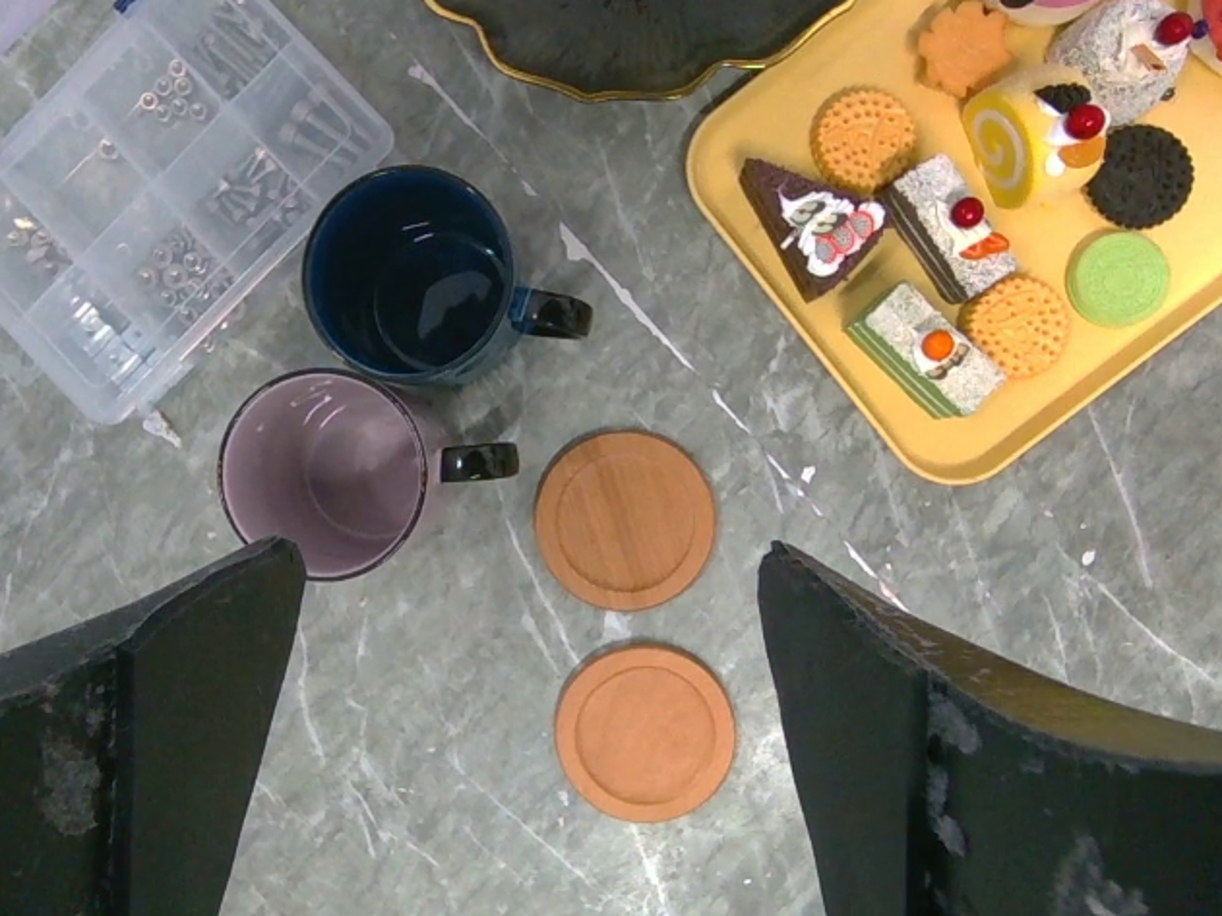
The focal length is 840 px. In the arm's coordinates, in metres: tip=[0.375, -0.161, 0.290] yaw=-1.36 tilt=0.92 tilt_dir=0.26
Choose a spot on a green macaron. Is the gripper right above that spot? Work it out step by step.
Green macaron: at (1118, 268)
Spot straight below the gripper: (587, 509)
Offset right in the picture ≈ 0.254 m
Offset up in the picture ≈ 0.117 m
Picture right, in the arm's axes = (cos(yaw), sin(yaw)) = (cos(-1.36), sin(-1.36)) = (0.209, -0.978)
Picture up, in the arm's axes = (-sin(yaw), cos(yaw)) = (0.978, 0.209)
Move = offset right × picture right + offset up × picture up = 0.254 × (0.209, -0.978) + 0.117 × (0.978, 0.209) = (0.168, -0.224) m
Goal = tip + move = (0.375, -0.161) + (0.168, -0.224) = (0.543, -0.385) m
Length of the move = √(0.168² + (-0.224)²) = 0.280 m
Lined up (within 0.02 m)? 0.280 ≥ 0.02, so no
